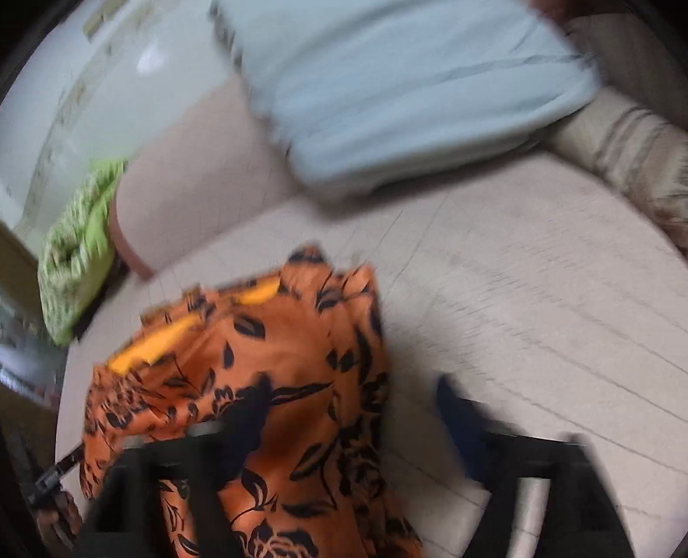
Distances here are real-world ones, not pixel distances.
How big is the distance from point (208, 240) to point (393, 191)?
301 mm

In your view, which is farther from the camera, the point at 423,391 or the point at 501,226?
the point at 501,226

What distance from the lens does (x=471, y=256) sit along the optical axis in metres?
0.217

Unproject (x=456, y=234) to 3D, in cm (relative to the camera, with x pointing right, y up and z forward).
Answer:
(10.5, 4.3, 23.6)

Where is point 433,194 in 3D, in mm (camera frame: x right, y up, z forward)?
(98, 95, 279)

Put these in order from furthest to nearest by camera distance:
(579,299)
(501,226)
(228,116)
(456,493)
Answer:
(228,116) → (501,226) → (579,299) → (456,493)

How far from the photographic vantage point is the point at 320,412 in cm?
11.9

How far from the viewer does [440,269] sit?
22.1 cm

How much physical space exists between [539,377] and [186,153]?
1.609 feet

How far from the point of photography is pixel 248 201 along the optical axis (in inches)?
14.53

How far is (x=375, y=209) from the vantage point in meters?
0.298

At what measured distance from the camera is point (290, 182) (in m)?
0.356

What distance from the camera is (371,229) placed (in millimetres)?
282

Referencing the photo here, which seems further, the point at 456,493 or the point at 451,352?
the point at 451,352

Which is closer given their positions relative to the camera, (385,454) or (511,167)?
(385,454)

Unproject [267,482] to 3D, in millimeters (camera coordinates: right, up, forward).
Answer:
(-34, -88, 90)

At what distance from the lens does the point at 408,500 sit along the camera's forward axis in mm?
121

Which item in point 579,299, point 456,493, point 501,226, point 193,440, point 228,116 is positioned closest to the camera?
point 193,440

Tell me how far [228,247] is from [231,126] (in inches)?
7.07

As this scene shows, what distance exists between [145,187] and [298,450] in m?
0.474

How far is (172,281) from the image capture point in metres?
0.406

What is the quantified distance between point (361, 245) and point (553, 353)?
20.1 centimetres

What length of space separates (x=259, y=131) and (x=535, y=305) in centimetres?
36.2
